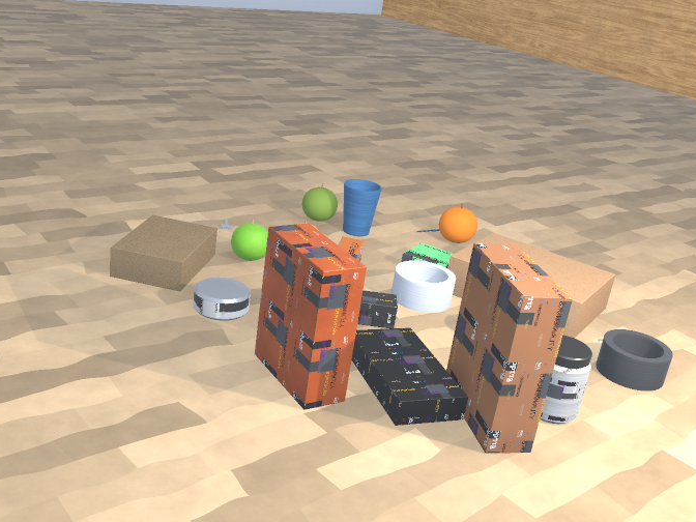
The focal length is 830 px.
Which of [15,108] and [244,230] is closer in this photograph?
[244,230]

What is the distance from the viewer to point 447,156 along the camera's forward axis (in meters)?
2.299

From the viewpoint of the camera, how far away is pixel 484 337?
1.035 metres

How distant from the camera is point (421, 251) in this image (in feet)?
5.040

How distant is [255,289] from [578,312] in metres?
0.516

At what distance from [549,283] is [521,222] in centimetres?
89.9

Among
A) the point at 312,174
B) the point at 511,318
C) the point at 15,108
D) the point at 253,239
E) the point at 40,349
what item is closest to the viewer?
the point at 511,318

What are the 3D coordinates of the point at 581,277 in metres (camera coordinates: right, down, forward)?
(0.395, 0.027, 1.419)

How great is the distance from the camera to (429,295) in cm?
135.3

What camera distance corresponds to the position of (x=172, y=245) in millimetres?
1338

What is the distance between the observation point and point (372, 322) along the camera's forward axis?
1288mm

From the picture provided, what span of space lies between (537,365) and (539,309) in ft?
0.246

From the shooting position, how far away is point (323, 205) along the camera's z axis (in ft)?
5.410

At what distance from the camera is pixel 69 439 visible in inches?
36.55

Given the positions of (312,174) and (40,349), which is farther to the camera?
(312,174)

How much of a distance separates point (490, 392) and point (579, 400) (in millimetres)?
159

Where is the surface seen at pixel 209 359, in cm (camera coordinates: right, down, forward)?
(-18.8, 13.4, 113.0)

